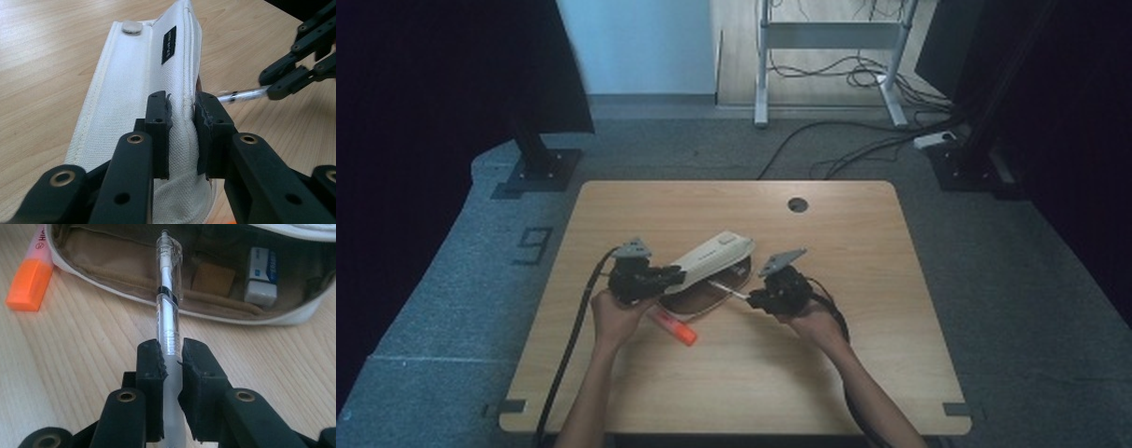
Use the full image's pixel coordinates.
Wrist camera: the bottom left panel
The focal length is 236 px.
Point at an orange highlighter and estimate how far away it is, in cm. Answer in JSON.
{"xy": [31, 282], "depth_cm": 18.2}
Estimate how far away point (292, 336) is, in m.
0.157
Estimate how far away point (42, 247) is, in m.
0.201
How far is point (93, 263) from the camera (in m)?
0.193
